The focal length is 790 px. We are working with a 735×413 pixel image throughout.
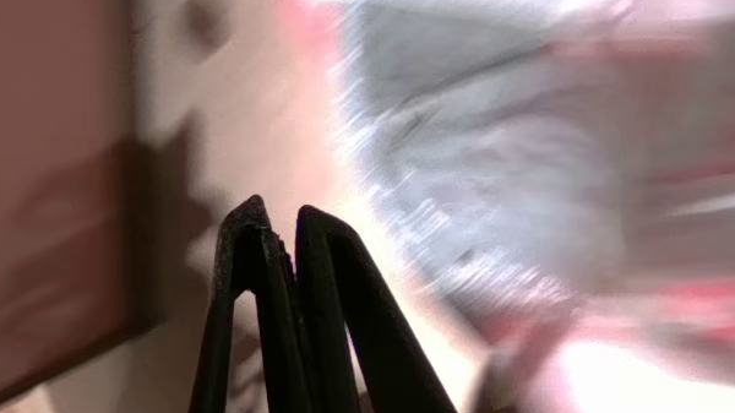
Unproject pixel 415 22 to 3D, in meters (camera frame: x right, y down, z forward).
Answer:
(0.018, -0.076, 0.342)

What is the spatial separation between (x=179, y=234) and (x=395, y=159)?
22.54 inches

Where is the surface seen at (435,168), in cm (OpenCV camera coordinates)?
(2.7, -1.6, 35.4)

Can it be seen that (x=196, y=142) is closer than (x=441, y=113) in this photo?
No

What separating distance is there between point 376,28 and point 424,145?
55 millimetres

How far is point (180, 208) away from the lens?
2.820 feet

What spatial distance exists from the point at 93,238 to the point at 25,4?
26.5cm

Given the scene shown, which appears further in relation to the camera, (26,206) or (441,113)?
(26,206)

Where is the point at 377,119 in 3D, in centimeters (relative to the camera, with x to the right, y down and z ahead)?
(0.3, -3.7, 35.0)

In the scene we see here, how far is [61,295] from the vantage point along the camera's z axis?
0.819m

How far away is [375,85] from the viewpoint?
34.6 centimetres

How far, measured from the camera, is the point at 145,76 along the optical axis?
832 mm

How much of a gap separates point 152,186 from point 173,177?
3.8 cm

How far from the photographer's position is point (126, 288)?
2.943ft

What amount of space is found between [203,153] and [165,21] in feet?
0.456

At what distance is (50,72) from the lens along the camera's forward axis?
73.2cm

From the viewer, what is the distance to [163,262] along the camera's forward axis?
90.5cm

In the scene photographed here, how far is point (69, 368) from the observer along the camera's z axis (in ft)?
2.799

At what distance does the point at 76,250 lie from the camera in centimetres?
82.2

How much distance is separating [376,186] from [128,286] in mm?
627
